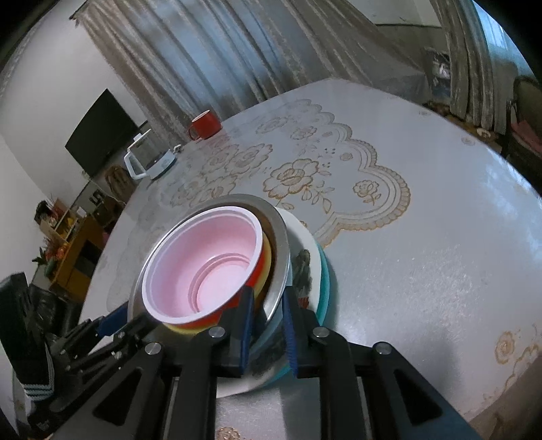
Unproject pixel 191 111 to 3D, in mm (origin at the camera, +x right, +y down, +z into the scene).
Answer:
(-688, -1129, 1563)

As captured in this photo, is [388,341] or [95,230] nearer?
[388,341]

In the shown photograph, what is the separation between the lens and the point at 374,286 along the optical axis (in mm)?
160

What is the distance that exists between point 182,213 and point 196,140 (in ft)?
1.657

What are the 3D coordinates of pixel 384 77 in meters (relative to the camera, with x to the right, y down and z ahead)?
(0.952, -1.284, 1.105)

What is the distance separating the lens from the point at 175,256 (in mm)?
191

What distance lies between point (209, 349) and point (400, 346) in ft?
0.464

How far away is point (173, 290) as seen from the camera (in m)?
0.179

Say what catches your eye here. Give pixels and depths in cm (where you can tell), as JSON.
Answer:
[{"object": "white patterned plate", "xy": [304, 264], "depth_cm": 16.0}, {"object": "teal plate", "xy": [326, 271]}]

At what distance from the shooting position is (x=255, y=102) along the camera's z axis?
5.203ft

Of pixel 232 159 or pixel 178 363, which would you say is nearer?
pixel 178 363

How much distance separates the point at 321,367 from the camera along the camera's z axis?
0.202 feet

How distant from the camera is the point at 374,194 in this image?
0.711ft

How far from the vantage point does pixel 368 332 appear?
13.9 cm

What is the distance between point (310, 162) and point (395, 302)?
24.2 cm

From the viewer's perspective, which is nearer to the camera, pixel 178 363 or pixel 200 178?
pixel 178 363

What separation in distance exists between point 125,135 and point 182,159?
170.8 cm

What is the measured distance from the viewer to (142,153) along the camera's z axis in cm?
61.1
